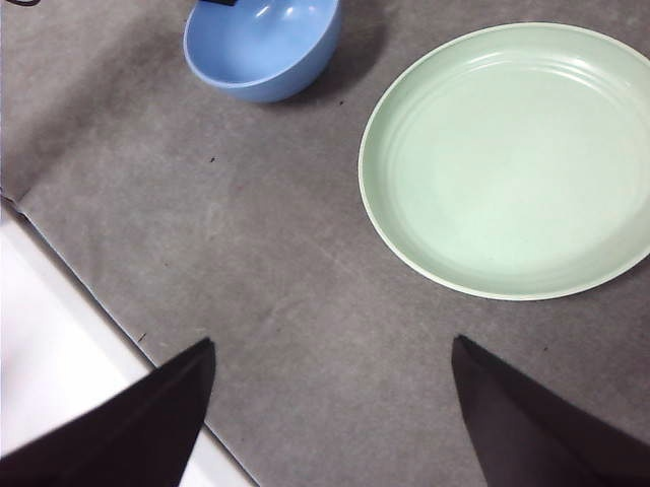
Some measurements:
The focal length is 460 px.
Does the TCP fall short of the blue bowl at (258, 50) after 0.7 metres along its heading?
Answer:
No.
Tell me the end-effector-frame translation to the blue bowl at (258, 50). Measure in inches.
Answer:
Shift 2.7 inches to the left, 3.3 inches up and 14.0 inches forward.
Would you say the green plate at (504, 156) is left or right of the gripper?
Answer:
It's right for the green plate at (504, 156).
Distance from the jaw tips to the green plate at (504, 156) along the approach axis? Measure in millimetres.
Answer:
Estimated 216 millimetres.
